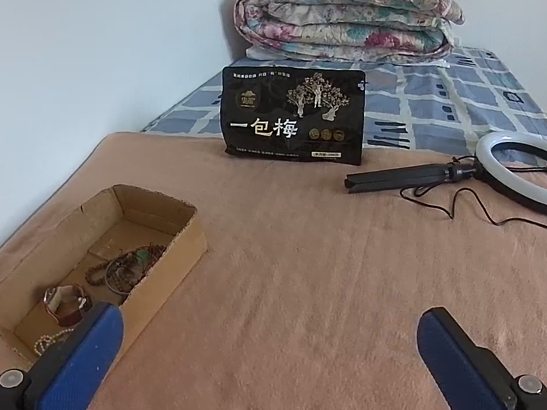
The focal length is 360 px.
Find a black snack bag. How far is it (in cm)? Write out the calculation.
Position in the image: (278, 113)
Edge pixels: (220, 109), (363, 118)
Size in pixels = sqrt((363 - 220)^2 + (118 - 109)^2) = 143 px
Real size ≈ 23.3 cm
Distance = focal length * real size / size in pixels = 360 * 23.3 / 143 = 58.7 cm
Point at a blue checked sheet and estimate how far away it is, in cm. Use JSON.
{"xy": [439, 108], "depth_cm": 75.7}
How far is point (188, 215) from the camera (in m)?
0.427
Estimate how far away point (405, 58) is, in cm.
102.1
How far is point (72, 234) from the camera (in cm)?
42.9
